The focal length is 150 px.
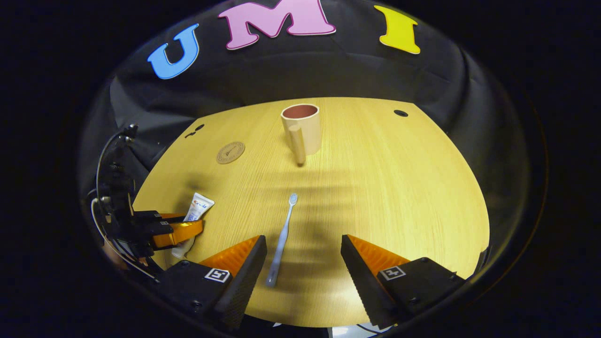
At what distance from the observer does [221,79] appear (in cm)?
42.6

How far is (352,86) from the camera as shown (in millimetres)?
467

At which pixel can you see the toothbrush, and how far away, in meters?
[282,239], 0.207 meters

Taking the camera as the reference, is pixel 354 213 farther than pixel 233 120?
No

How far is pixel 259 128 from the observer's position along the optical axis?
1.490 feet

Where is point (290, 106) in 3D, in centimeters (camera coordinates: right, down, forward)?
(-2.3, -16.5, 30.2)

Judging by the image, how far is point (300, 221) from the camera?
228 mm

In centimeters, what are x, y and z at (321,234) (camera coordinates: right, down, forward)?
(3.0, 10.5, 20.8)

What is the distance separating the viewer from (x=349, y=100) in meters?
0.51

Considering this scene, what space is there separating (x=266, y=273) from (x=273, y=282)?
0.02 metres

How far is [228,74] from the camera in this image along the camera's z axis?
1.342 feet

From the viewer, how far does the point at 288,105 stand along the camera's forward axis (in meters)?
0.54

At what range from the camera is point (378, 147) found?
316mm

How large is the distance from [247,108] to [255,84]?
0.463 feet

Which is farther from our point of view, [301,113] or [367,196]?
[301,113]

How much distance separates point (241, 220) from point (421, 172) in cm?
37.9

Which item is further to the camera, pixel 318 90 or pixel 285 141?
pixel 318 90

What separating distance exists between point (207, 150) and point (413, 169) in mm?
571
